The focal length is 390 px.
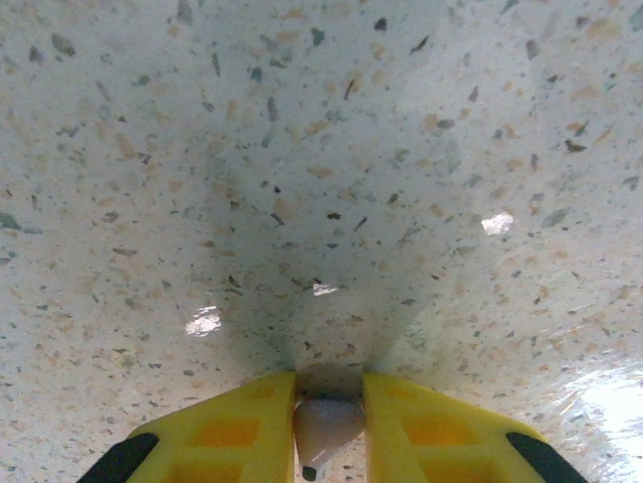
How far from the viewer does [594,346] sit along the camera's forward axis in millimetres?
84

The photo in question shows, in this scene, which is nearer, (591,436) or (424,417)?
(424,417)

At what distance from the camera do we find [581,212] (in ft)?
0.223

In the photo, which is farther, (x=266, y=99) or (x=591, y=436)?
(x=591, y=436)

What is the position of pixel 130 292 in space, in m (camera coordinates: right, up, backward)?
(-0.039, -0.009, -0.080)

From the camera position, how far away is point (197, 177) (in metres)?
0.067

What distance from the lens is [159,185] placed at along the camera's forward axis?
0.067 metres

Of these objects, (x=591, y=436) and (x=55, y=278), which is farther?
(x=591, y=436)

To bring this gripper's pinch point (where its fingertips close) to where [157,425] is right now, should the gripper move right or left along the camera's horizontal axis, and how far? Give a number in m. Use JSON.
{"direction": "left", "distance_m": 0.029}

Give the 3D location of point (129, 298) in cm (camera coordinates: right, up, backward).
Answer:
(-4.0, -1.1, -8.0)

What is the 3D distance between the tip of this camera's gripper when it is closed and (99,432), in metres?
0.064

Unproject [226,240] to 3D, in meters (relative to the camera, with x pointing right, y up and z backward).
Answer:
(-0.018, 0.001, -0.073)

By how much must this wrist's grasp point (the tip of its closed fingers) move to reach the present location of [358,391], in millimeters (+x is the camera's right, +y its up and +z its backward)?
(7, 0, 0)

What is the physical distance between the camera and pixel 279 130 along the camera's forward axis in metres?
0.062

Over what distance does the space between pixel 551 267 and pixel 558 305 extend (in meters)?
0.010

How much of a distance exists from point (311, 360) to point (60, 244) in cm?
5.6

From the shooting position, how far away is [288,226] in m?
0.071

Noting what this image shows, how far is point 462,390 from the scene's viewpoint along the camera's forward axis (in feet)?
0.301

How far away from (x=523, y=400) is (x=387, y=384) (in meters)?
0.038

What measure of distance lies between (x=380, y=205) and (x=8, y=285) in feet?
0.250

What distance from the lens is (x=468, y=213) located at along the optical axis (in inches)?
2.71

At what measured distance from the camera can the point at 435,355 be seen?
3.40 inches

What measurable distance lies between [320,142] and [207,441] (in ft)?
0.181
